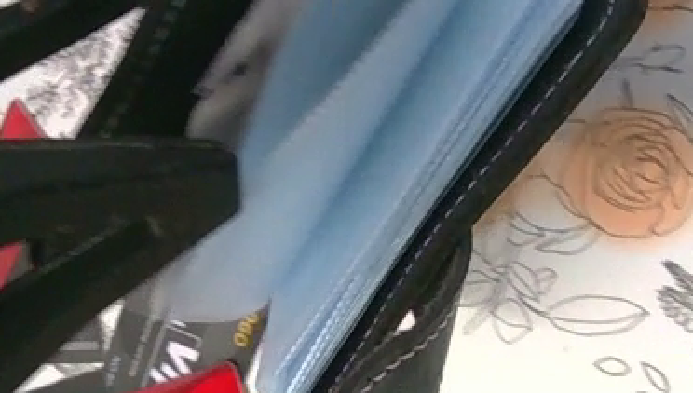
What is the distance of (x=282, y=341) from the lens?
0.136m

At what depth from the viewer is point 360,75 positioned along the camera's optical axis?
4.82 inches

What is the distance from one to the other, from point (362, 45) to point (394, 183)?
0.86 inches

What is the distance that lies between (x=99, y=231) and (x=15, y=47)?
0.199 feet

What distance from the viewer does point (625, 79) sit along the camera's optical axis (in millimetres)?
163

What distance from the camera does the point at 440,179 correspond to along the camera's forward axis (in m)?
0.122

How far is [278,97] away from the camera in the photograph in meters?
0.127

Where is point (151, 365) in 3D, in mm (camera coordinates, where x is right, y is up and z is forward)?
(-61, -53, 247)

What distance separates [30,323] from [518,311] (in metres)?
0.104

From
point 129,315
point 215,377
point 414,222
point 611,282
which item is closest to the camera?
point 414,222

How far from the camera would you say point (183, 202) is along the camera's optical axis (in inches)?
4.77

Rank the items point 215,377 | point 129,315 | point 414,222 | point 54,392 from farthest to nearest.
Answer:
point 54,392 > point 129,315 > point 215,377 > point 414,222

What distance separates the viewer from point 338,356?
133mm

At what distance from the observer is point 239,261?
0.136m

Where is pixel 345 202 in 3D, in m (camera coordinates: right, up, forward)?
(0.000, -0.001, 0.130)

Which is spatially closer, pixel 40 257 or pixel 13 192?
pixel 13 192

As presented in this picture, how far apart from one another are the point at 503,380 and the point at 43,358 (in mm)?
102

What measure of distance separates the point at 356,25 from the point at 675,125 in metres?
0.072

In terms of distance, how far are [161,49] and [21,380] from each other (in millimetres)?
58

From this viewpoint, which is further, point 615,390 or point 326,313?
point 615,390

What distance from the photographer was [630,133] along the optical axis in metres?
0.163

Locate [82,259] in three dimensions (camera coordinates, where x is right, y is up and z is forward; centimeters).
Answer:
(-4.2, -1.0, 12.4)

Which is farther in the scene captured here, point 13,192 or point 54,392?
point 54,392
